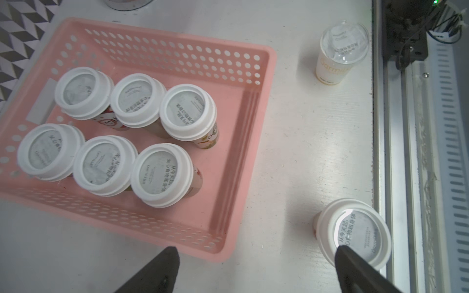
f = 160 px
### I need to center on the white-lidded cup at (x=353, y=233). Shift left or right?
For the white-lidded cup at (x=353, y=233), it's right.

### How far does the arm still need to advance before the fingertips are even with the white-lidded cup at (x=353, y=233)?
60 millimeters along the approach axis.

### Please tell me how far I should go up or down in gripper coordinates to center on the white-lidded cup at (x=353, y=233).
It's 60 millimeters down in the gripper's frame.

